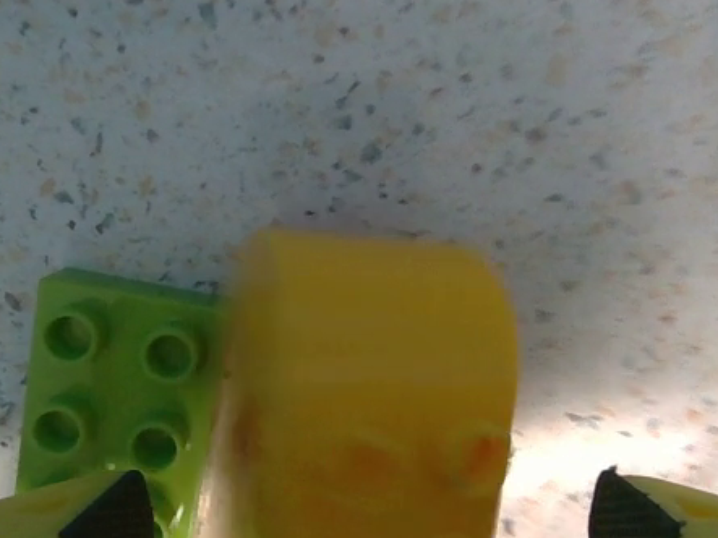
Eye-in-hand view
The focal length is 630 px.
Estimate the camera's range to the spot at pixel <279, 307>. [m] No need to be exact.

Roughly 0.08 m

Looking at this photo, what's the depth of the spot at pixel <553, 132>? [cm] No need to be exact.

Roughly 11 cm

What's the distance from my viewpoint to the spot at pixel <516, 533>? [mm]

Roughly 124 mm

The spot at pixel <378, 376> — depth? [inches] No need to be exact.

Roughly 3 in

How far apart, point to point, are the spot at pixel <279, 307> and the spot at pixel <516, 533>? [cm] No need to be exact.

Roughly 7 cm

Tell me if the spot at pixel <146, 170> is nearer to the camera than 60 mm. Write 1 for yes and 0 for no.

0

